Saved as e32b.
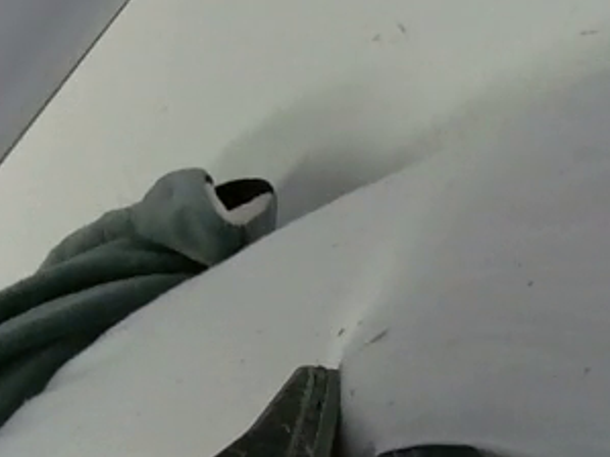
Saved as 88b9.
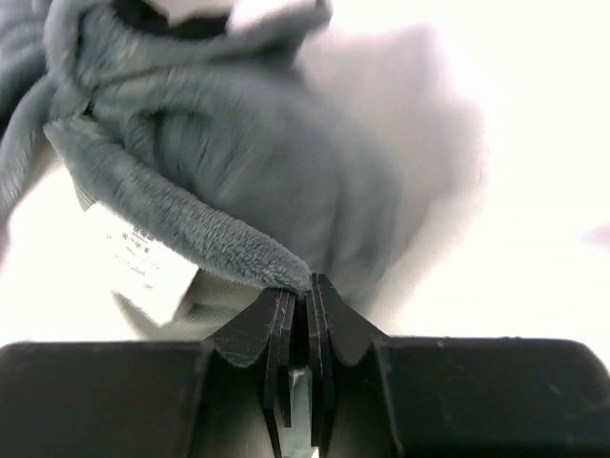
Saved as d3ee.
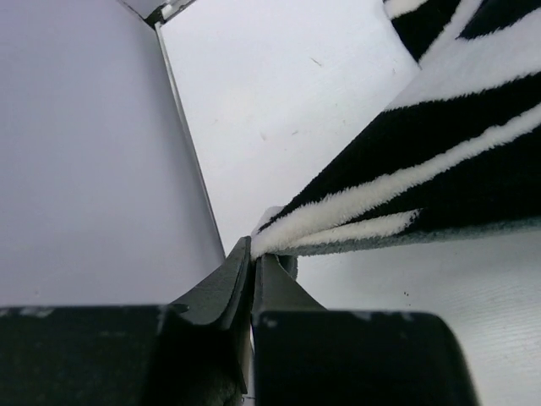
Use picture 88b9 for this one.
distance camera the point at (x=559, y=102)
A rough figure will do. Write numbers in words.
One hundred seventy-six millimetres
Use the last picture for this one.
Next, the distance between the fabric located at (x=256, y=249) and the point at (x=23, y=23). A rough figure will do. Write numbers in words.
Three hundred sixty-one millimetres
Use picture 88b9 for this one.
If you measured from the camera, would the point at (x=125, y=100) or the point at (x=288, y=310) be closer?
The point at (x=288, y=310)
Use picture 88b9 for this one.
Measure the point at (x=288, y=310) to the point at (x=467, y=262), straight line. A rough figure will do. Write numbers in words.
One hundred fifty-five millimetres
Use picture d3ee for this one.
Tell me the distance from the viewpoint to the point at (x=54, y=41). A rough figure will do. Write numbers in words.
Three hundred forty-eight millimetres
